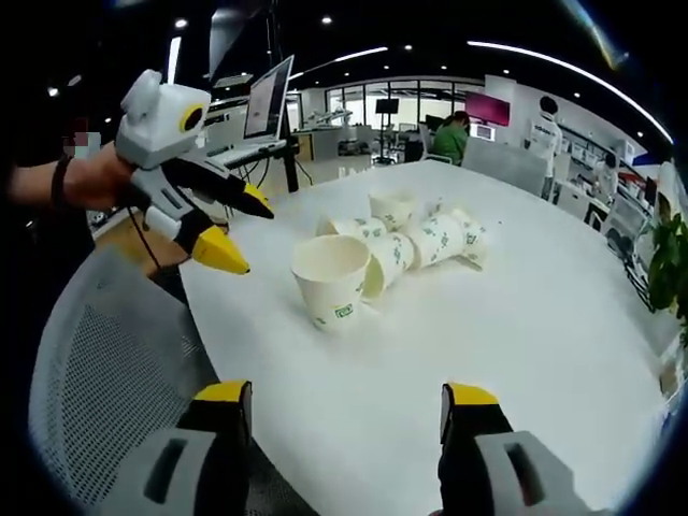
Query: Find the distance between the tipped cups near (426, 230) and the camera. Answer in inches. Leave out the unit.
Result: 11.6
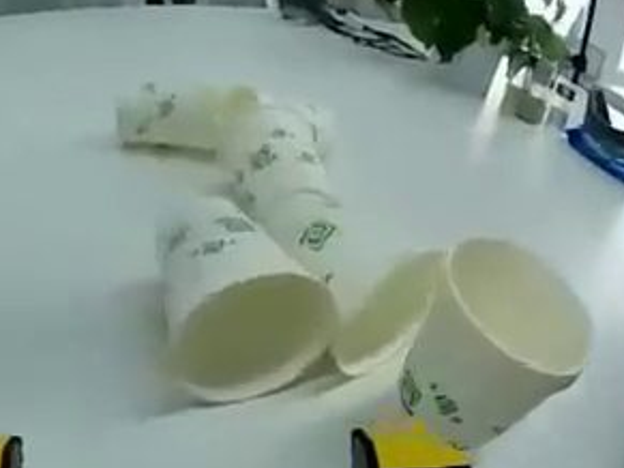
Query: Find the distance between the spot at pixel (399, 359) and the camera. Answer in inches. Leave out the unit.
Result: 9.8
